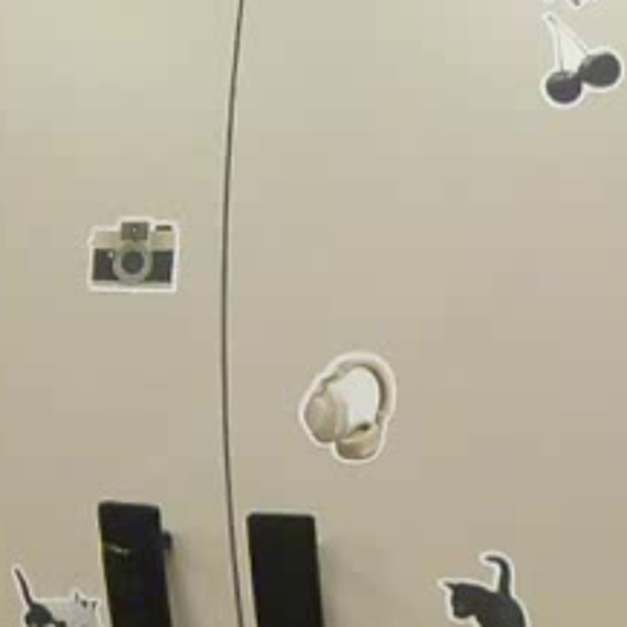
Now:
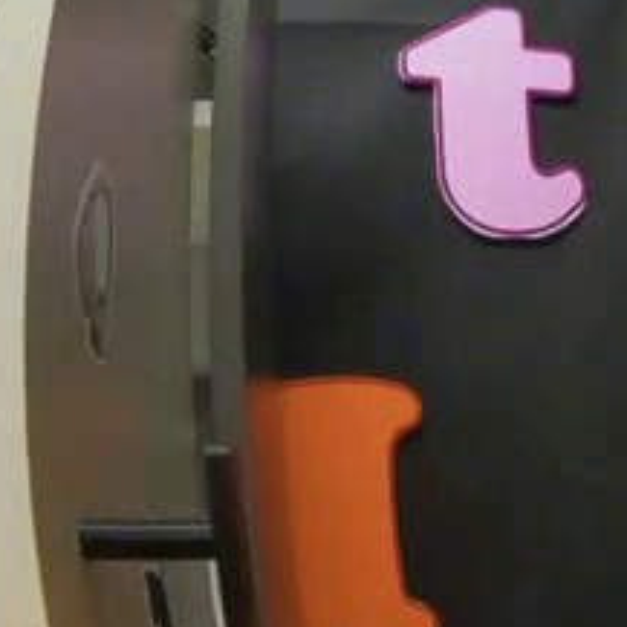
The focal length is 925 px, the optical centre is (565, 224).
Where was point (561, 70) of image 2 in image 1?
out of view
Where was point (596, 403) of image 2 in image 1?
out of view
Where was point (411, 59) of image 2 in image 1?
out of view
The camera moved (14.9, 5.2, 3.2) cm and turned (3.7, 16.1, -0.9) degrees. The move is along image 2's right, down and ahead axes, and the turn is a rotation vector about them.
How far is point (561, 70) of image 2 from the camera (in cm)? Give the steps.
Match in image 1: out of view, so can't triangulate
Depth by eye ≈ 108.7 cm
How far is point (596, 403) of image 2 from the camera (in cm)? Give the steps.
Match in image 1: out of view, so can't triangulate
Depth by eye ≈ 96.9 cm
